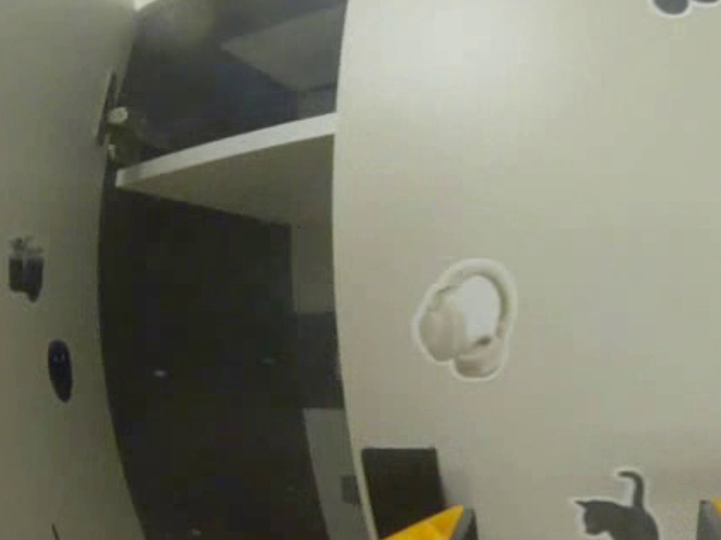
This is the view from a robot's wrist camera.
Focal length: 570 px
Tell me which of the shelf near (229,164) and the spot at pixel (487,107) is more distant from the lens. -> The shelf near (229,164).
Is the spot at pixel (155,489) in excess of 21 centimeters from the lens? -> Yes.
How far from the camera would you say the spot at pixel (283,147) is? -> 34.7 centimeters.
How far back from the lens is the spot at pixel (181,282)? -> 48.1 centimeters.
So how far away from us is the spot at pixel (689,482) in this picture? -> 17.4 centimeters.
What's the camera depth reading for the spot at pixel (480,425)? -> 21.2 centimeters.
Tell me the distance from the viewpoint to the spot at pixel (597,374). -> 19.4 centimeters.
